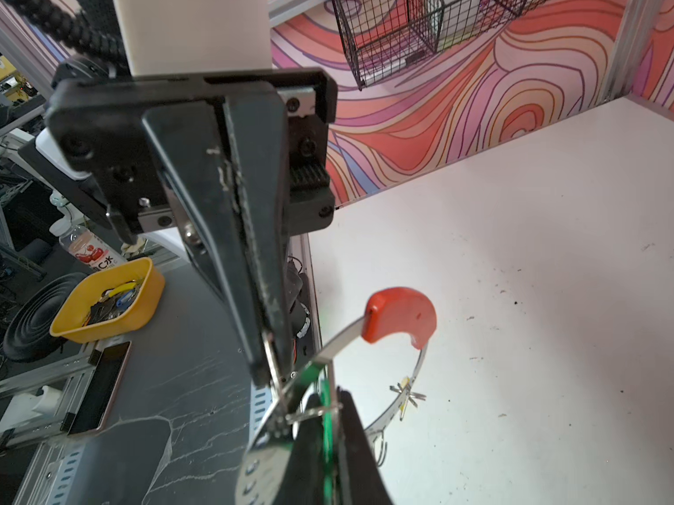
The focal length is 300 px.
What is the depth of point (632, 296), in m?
0.395
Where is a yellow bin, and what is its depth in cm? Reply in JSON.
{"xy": [140, 268], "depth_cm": 73.0}
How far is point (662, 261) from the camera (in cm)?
40.8
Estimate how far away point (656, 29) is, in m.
0.560
